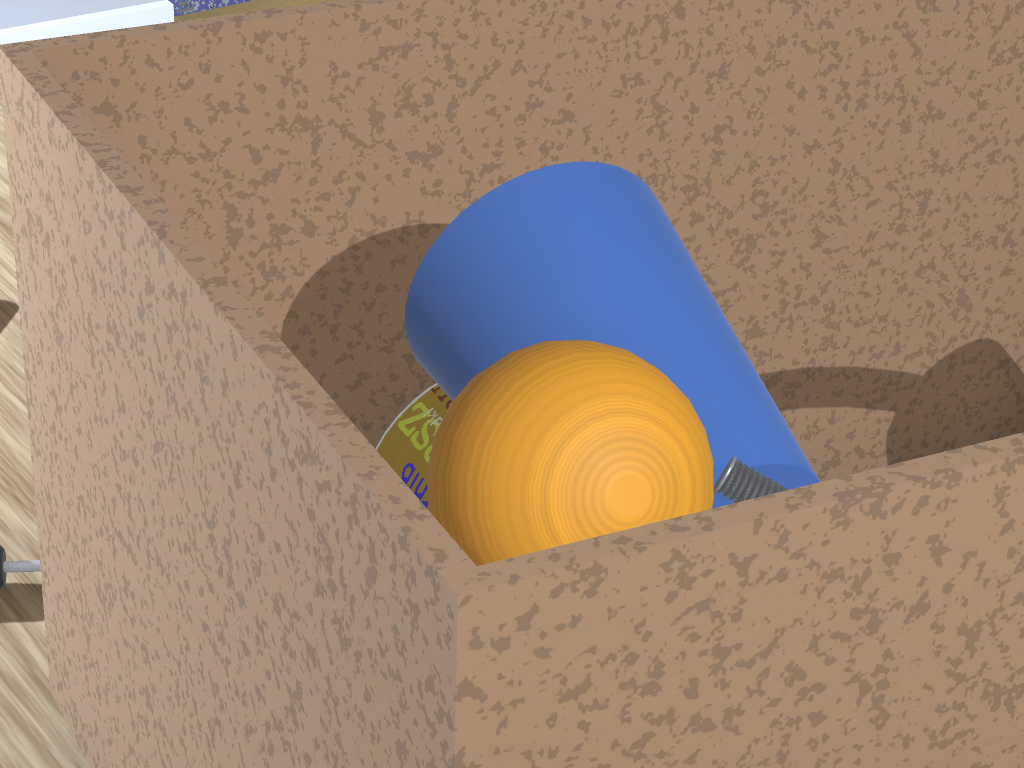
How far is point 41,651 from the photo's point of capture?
0.764 meters

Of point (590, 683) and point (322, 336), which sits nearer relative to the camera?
point (590, 683)

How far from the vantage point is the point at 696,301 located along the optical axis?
612mm

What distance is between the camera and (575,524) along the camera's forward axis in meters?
0.514

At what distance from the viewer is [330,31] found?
26.62 inches

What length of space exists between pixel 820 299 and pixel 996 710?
0.338 metres

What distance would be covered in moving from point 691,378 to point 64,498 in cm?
19.9

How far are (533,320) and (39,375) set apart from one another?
15.8 cm

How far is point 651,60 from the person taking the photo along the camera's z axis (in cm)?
73.2

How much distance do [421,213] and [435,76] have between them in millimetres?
45

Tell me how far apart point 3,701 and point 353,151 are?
211mm

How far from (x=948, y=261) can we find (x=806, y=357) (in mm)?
64

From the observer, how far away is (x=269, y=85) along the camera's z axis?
675 millimetres

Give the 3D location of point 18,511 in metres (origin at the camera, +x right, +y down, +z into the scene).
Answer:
(-0.180, 0.046, 0.841)

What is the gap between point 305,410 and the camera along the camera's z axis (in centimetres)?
46.2

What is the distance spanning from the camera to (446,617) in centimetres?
41.2

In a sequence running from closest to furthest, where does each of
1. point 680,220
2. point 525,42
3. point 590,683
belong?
1. point 590,683
2. point 525,42
3. point 680,220

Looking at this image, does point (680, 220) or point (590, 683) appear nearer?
point (590, 683)

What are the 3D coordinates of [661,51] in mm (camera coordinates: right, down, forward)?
(47, -106, 732)

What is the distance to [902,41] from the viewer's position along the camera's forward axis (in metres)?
0.774

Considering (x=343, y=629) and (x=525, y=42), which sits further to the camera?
(x=525, y=42)

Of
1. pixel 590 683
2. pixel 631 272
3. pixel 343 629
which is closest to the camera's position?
pixel 590 683

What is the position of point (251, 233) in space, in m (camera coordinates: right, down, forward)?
(-0.078, -0.045, 0.694)
